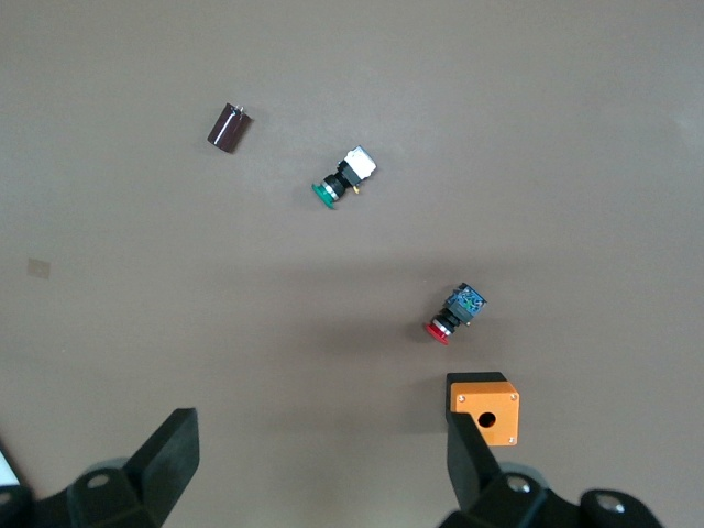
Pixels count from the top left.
(1) Would you mind estimating how wide the purple cylinder @ (228,129) is (cm)? Tell me briefly.
Solution: Roughly 3.1 centimeters.
(2) please estimate depth for the purple cylinder @ (228,129)
Measure in cm. Tell me briefly.
Solution: Around 50.3 centimeters.
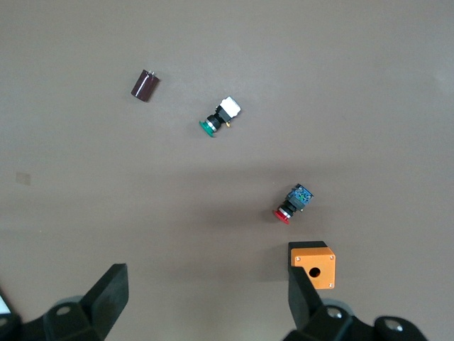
(3) please estimate depth for the purple cylinder @ (147,82)
Measure in cm. Tell me briefly.
Solution: Around 49.9 centimeters.
